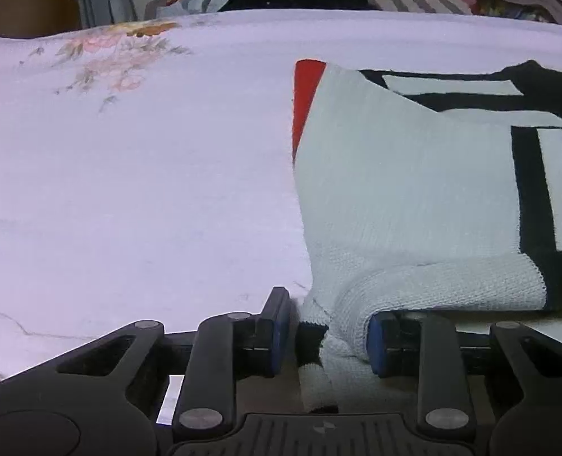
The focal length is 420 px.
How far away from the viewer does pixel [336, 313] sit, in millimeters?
~144 millimeters
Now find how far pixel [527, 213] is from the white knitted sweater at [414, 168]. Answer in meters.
~0.064 meters
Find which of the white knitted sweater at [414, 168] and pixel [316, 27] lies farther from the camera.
pixel [316, 27]
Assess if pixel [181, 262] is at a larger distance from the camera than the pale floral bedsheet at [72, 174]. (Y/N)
N
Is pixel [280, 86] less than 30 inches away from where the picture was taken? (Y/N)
Y
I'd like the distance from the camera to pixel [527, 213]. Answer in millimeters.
~180 millimeters
